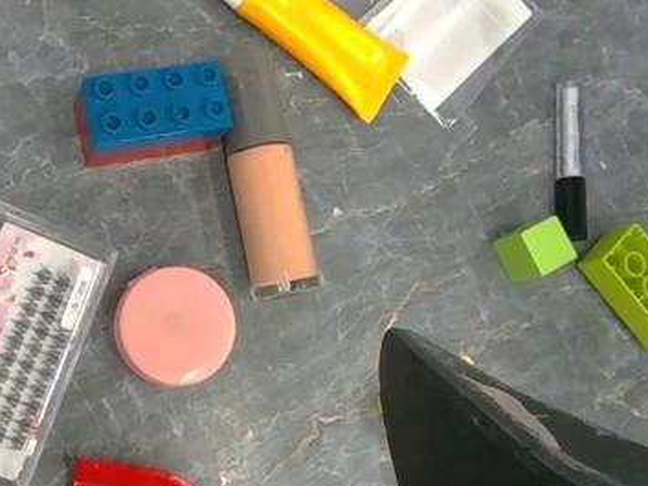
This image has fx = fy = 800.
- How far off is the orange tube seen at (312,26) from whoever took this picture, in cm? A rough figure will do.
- approximately 41 centimeters
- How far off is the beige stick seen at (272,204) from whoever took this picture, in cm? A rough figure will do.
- approximately 37 centimeters
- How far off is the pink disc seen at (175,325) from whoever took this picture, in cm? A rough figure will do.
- approximately 35 centimeters
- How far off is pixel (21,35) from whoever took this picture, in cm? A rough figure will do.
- approximately 36 centimeters
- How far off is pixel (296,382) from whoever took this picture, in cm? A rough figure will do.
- approximately 39 centimeters
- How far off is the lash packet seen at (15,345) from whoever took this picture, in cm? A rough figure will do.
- approximately 34 centimeters
